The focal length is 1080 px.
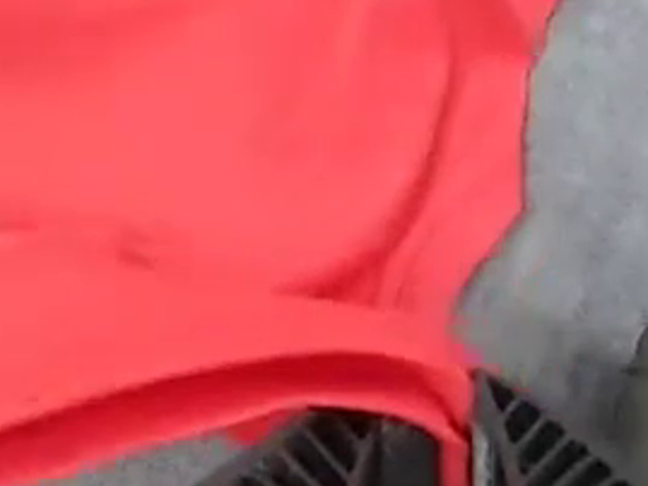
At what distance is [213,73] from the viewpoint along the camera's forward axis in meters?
0.315

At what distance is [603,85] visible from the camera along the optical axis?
38.4cm

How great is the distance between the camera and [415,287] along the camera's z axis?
0.322 m

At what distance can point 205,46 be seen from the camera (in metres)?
0.318

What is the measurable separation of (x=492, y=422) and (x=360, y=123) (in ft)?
0.677

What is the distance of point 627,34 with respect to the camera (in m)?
0.393

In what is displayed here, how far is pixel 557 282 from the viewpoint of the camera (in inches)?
14.07

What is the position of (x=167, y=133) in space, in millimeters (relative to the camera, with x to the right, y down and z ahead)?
(-41, -30, 304)

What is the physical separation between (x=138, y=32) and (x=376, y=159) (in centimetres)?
7.4

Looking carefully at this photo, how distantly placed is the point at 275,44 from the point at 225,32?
0.014 metres

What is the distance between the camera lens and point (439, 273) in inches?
12.81

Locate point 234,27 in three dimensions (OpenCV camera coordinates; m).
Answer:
(-0.025, -0.062, 0.322)

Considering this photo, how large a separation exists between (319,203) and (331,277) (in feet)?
0.070

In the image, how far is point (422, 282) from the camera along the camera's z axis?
1.059 feet

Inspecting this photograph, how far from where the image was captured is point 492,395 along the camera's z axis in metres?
0.126

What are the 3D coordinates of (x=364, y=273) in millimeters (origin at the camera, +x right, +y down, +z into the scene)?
(11, 9, 311)
